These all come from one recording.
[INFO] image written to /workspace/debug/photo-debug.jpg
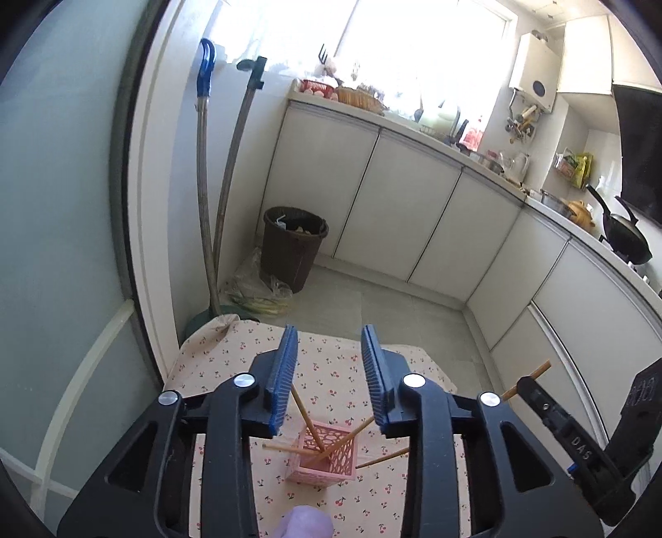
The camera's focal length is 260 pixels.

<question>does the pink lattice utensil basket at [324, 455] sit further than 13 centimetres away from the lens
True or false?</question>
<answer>True</answer>
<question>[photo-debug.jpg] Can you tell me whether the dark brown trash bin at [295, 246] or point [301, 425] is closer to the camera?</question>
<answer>Point [301, 425]</answer>
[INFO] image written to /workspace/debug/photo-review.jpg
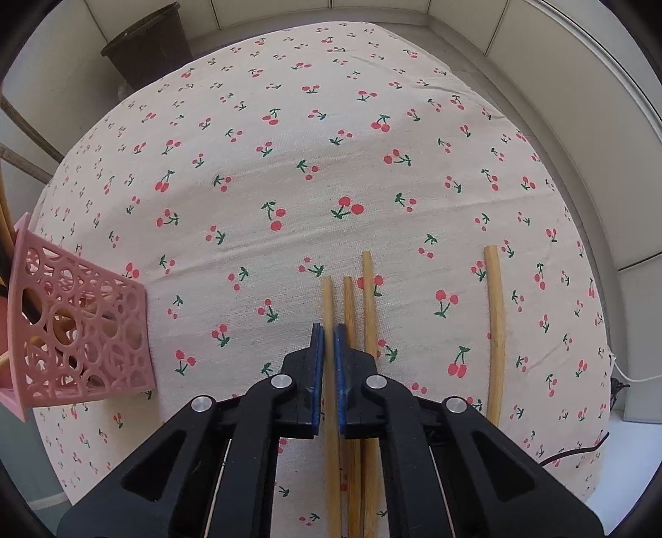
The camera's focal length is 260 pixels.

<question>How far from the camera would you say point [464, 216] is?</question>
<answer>14 centimetres</answer>
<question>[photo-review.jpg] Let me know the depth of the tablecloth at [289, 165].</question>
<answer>14 centimetres</answer>
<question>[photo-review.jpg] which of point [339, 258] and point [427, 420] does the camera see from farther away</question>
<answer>Point [339, 258]</answer>
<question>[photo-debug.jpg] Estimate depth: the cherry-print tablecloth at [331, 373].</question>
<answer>48 centimetres</answer>
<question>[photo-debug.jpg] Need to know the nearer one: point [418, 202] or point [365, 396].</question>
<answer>Point [365, 396]</answer>
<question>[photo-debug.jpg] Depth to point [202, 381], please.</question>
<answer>38 centimetres</answer>
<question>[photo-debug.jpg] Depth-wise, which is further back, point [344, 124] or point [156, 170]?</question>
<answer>Point [344, 124]</answer>
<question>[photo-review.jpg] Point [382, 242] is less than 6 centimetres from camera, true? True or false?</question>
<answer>False</answer>
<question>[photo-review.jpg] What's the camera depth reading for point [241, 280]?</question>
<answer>13 centimetres</answer>
